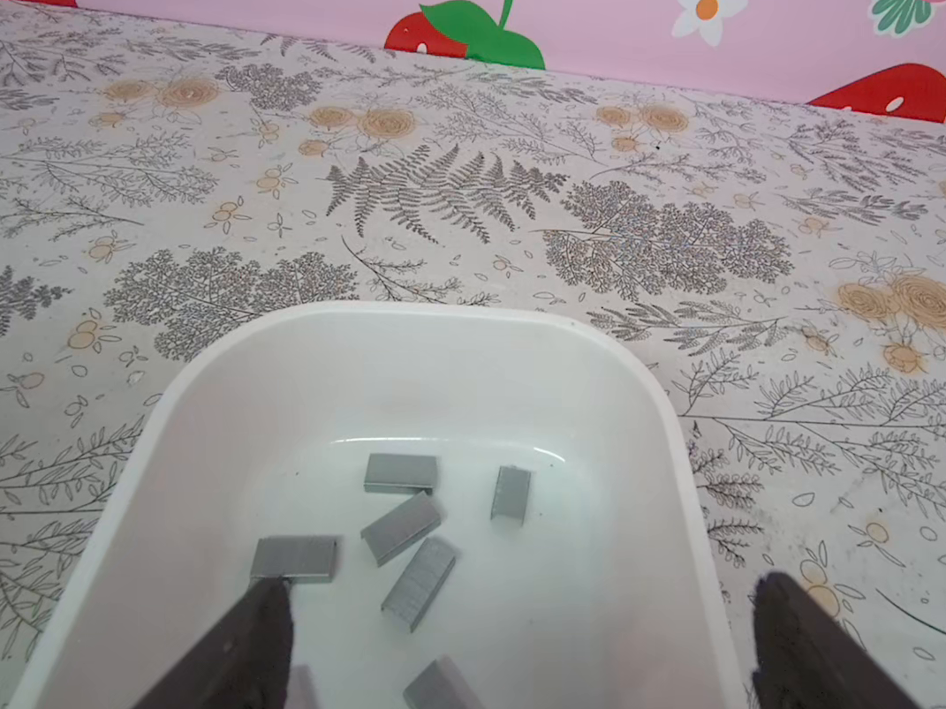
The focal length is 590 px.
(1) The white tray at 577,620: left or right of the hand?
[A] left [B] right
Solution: B
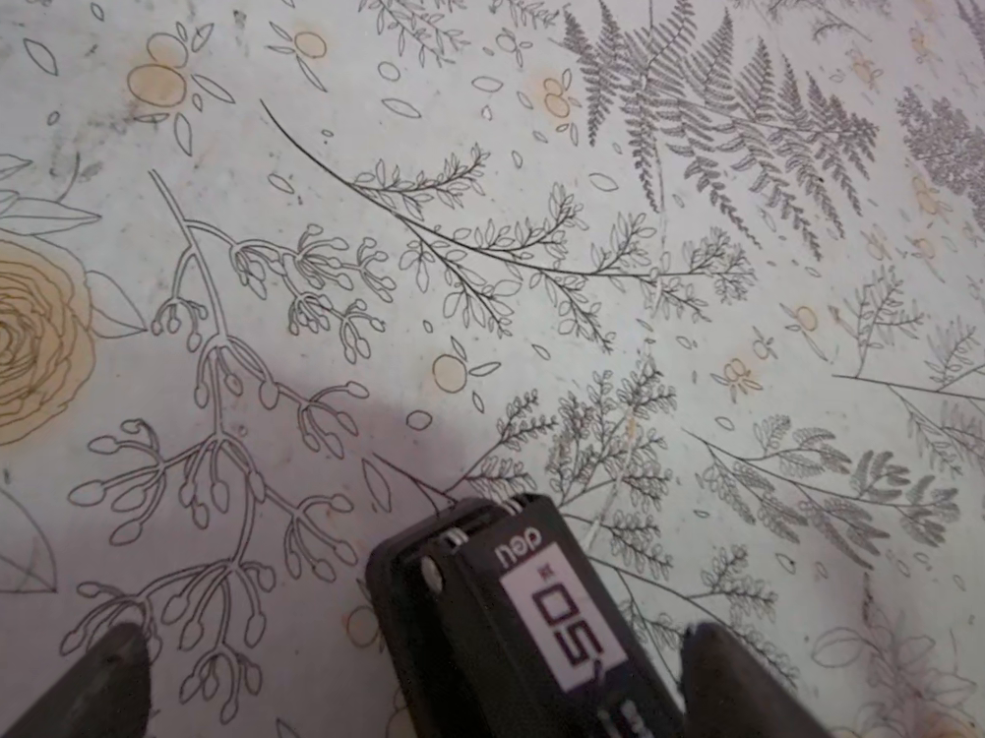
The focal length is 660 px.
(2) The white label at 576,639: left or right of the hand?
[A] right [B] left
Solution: A
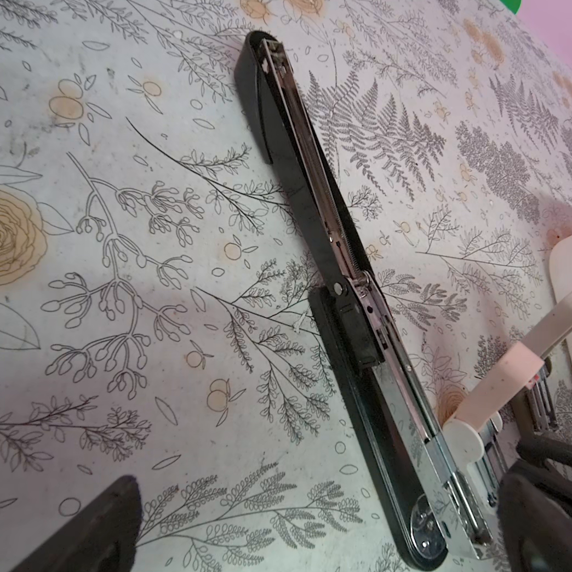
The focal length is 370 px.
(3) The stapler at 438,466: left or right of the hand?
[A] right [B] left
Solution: A
